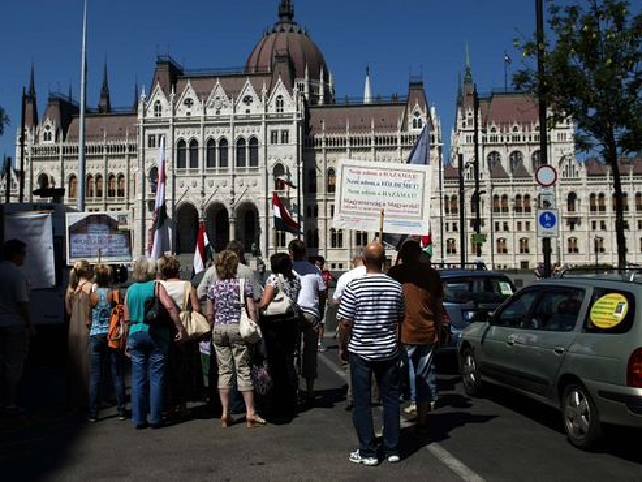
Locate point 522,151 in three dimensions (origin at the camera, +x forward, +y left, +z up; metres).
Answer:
(77.44, -23.61, 10.52)

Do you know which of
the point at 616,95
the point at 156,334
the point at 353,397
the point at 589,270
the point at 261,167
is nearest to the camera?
the point at 353,397

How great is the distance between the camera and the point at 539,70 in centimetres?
1417

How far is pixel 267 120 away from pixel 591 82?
5405cm

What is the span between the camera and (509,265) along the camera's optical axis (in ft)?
235

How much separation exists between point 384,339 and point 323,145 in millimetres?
65326

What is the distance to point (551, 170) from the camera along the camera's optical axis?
534 inches

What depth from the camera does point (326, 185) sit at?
68.5 meters

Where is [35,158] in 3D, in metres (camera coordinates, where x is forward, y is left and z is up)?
(71.74, 33.37, 9.70)

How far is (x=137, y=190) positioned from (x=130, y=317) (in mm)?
60820

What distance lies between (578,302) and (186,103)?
2495 inches

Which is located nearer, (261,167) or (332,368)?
(332,368)

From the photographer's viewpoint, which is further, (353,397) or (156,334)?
(156,334)

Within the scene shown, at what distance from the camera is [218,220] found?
2663 inches

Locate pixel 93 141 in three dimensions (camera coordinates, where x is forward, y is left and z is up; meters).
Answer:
(72.23, 26.64, 11.66)

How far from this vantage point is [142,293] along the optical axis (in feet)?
21.0

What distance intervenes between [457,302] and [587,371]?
464cm

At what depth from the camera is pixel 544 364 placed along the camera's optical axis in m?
6.57

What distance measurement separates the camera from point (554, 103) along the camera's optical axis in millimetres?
14141

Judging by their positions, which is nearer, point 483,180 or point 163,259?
point 163,259

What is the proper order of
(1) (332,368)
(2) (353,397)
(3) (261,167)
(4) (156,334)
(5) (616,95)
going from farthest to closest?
1. (3) (261,167)
2. (5) (616,95)
3. (1) (332,368)
4. (4) (156,334)
5. (2) (353,397)

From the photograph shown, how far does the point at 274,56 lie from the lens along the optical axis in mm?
72432

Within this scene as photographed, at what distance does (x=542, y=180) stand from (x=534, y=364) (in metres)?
7.39
